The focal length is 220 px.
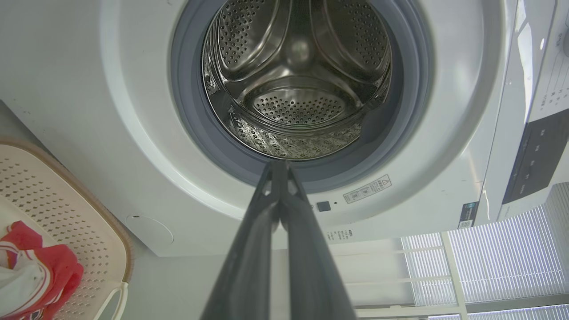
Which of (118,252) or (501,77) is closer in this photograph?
(501,77)

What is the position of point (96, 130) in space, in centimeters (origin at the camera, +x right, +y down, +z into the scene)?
(-29.8, -3.8, 34.2)

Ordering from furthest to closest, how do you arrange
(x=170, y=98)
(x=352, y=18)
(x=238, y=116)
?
(x=238, y=116)
(x=352, y=18)
(x=170, y=98)

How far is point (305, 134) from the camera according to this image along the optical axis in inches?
29.22

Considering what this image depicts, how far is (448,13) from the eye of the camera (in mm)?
225

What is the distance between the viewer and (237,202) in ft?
1.387

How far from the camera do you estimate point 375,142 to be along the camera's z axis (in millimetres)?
337

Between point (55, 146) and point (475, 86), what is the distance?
653 mm

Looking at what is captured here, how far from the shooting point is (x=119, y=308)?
0.321 metres

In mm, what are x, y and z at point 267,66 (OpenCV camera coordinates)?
(-44, -260, 646)

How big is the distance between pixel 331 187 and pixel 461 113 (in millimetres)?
211

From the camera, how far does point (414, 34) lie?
241 millimetres

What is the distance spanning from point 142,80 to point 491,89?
0.451 meters

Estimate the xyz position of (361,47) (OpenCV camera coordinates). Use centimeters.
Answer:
(21.1, -28.7, 58.2)

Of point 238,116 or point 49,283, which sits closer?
point 49,283

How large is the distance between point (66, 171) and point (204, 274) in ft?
1.894

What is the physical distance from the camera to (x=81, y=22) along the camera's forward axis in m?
0.251

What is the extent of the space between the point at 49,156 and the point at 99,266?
0.209 m

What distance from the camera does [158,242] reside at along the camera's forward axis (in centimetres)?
51.2

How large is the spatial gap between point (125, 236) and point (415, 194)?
489 millimetres

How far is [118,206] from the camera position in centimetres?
44.8

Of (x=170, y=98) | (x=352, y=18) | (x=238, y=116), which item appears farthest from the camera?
(x=238, y=116)
